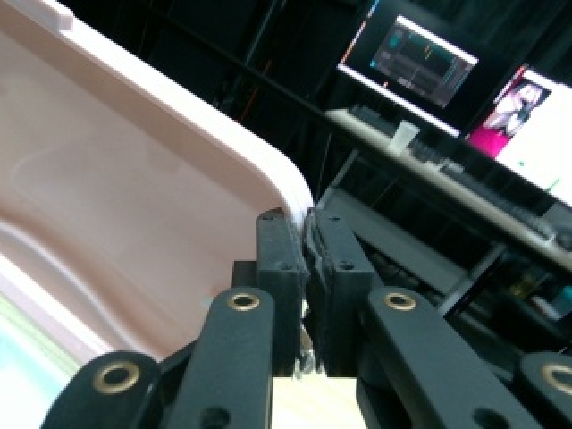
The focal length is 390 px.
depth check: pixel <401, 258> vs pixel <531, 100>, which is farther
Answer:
Pixel <401, 258>.
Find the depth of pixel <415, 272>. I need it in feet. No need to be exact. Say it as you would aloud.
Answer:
Seven feet.
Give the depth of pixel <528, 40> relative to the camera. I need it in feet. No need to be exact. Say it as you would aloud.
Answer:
Six feet.
